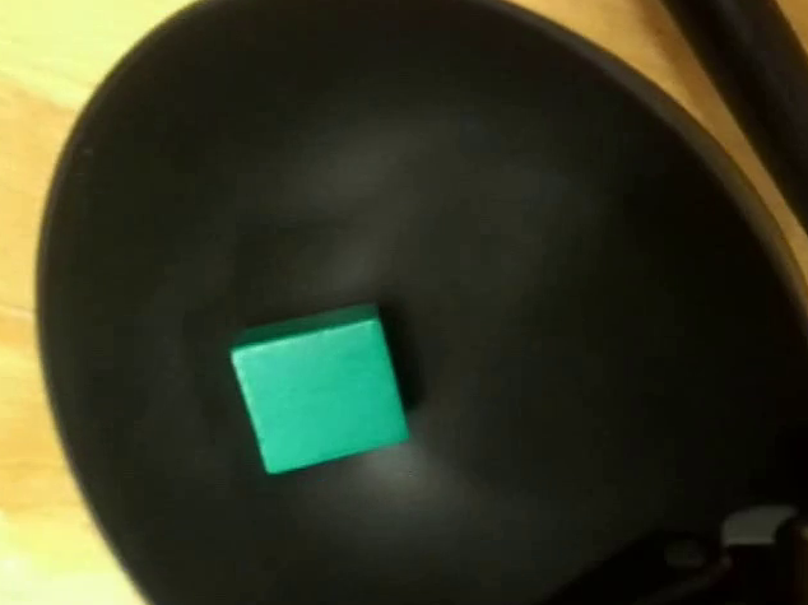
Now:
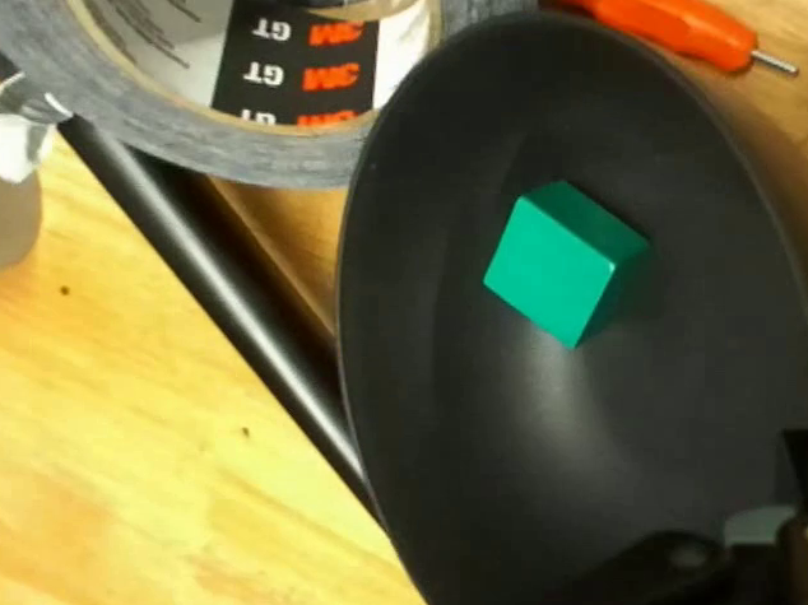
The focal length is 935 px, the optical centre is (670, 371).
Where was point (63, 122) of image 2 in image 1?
out of view
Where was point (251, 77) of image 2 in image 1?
out of view
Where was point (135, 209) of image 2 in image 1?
out of view
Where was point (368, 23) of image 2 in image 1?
out of view
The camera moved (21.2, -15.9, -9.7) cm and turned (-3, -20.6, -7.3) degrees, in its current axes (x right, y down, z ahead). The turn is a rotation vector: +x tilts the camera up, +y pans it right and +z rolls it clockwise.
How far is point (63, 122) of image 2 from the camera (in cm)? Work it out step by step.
In image 1: out of view, so can't triangulate
Estimated depth ≈ 29.3 cm
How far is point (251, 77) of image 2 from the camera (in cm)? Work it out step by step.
In image 1: out of view, so can't triangulate
Estimated depth ≈ 25.1 cm
